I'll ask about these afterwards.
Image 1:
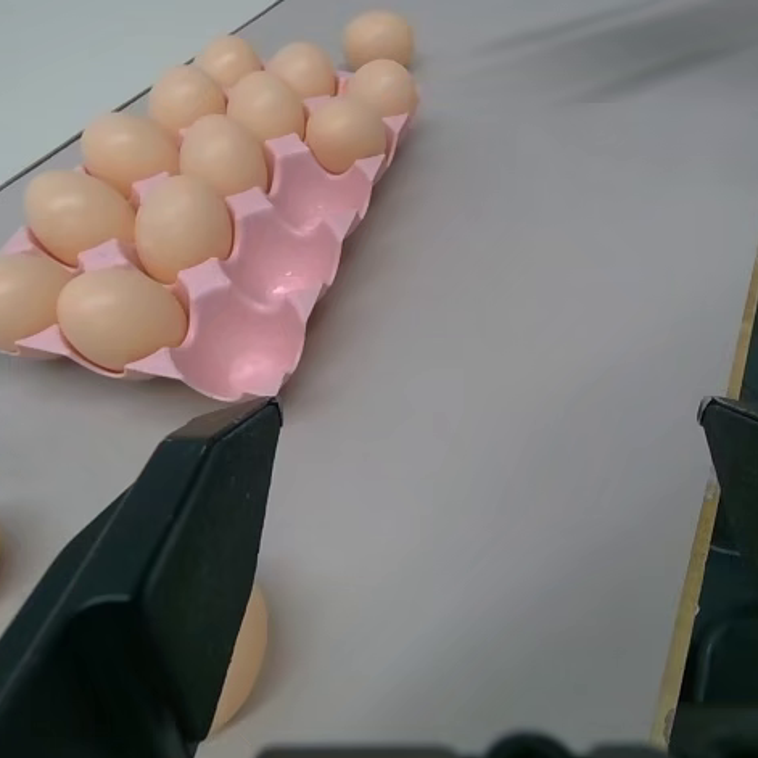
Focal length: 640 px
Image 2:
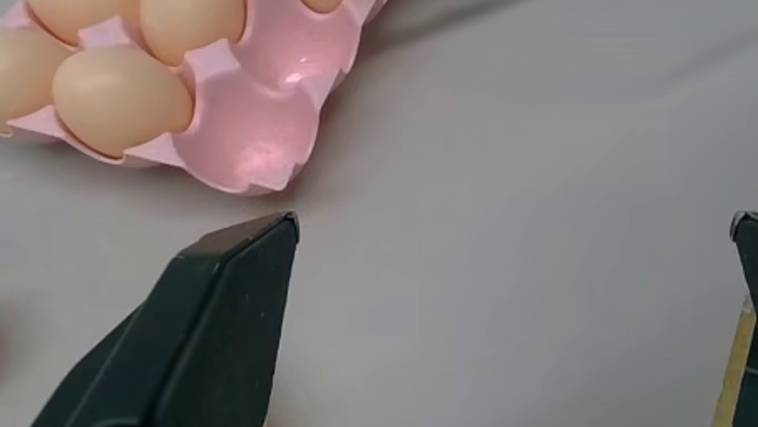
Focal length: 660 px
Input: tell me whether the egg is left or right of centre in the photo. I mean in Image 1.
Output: Left
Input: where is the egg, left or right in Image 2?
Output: Left
